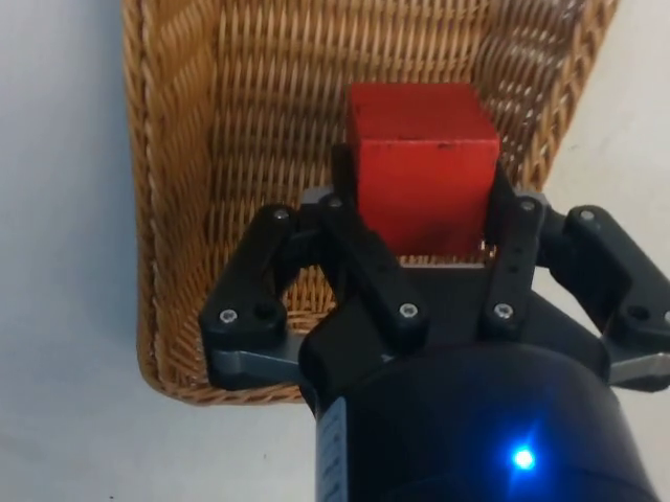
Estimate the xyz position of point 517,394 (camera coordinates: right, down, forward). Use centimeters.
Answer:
(3.2, 2.3, 11.2)

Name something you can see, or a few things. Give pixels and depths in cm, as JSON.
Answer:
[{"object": "red cube", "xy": [420, 157], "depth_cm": 19.1}, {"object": "basket", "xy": [169, 210], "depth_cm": 29.7}]

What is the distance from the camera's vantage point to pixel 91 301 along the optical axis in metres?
0.397

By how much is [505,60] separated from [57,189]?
0.798 feet

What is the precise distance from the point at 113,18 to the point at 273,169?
0.103m

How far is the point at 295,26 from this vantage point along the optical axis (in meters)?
0.294

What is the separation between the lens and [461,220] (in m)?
0.206

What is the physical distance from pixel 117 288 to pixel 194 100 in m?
0.150

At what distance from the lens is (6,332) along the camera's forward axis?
1.338ft

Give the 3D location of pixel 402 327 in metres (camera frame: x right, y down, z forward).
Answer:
(0.014, 0.014, 0.134)

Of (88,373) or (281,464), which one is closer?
(88,373)

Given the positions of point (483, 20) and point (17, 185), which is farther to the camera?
point (17, 185)

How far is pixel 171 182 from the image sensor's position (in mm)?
295

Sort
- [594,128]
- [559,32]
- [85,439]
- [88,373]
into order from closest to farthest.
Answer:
[559,32] < [594,128] < [88,373] < [85,439]

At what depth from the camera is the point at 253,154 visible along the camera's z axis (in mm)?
332

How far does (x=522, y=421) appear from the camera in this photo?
0.353 feet

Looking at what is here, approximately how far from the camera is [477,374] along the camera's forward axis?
11.6 cm

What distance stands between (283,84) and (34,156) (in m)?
0.140
